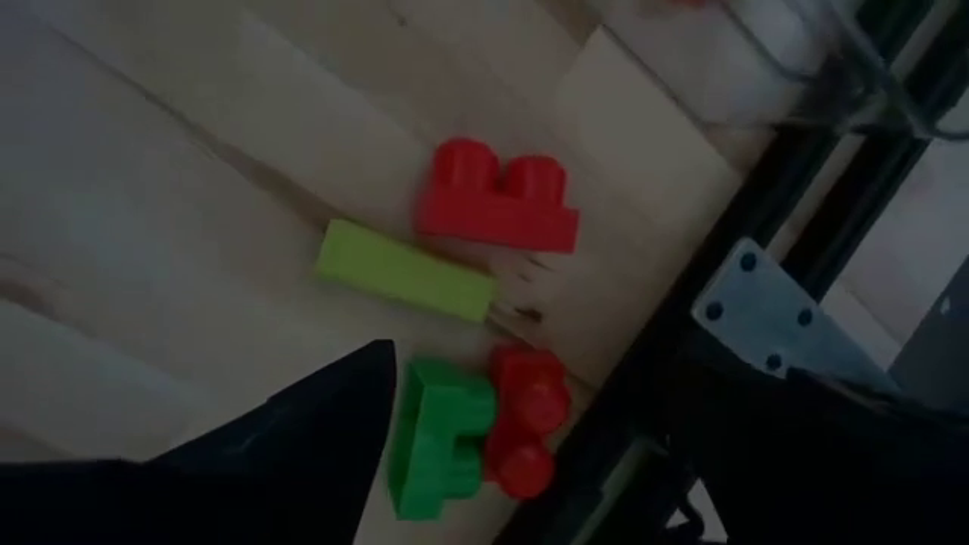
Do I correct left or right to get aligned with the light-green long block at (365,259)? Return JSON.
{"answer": "left"}

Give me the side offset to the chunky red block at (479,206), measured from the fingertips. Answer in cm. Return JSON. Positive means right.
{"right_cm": -1.5}

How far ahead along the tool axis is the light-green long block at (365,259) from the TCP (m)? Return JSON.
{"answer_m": 0.091}

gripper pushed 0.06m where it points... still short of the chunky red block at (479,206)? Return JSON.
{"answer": true}

